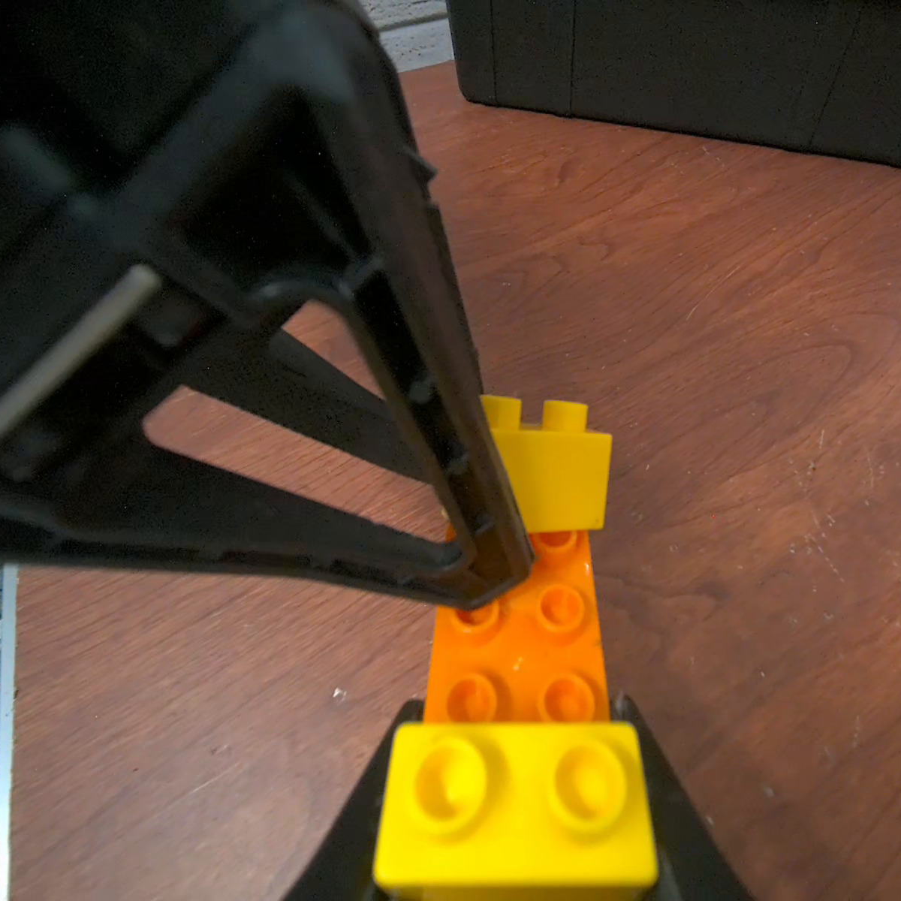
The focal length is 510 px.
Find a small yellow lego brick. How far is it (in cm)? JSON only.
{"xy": [514, 805], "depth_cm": 6.2}
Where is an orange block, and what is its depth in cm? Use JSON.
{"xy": [519, 652], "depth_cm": 8.6}
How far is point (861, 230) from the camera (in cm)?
29.3
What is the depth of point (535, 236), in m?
0.295
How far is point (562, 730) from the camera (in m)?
0.067
